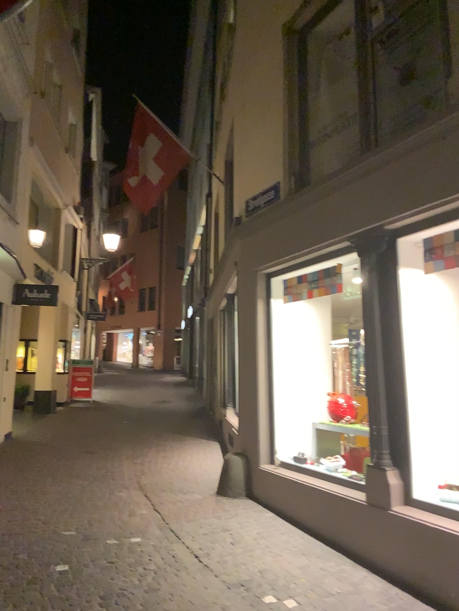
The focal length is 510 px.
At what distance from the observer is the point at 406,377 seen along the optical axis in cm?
428

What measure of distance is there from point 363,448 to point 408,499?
916 millimetres

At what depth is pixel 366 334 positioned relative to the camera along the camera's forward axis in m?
4.42

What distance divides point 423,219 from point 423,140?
584 mm

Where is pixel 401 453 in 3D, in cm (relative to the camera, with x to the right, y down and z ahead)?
(141, 126, 415)

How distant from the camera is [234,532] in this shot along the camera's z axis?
183 inches

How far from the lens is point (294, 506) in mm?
4926

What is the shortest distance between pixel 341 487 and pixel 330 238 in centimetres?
229

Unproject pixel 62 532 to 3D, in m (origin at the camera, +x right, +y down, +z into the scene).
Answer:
(-1.46, 2.05, 4.45)

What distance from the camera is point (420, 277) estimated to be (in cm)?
437

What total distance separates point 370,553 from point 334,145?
363cm

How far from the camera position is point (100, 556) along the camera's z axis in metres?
4.01

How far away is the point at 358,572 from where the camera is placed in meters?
3.95

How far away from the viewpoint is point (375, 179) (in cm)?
428

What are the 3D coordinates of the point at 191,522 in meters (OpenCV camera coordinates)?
(-0.35, 2.13, 4.83)

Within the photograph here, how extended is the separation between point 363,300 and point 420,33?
2203mm

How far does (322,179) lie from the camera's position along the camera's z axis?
193 inches
